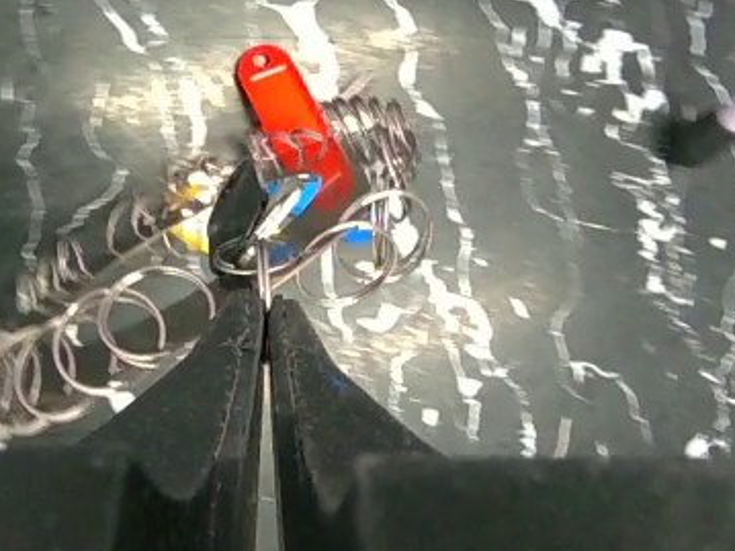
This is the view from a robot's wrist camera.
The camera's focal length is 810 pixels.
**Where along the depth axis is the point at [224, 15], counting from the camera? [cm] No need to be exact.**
29 cm

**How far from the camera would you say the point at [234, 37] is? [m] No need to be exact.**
0.29 m

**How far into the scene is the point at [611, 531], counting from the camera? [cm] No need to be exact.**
3 cm

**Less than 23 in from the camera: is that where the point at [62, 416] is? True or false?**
true

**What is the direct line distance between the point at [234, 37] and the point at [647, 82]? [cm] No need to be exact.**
18 cm

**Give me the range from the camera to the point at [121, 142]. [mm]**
287 mm

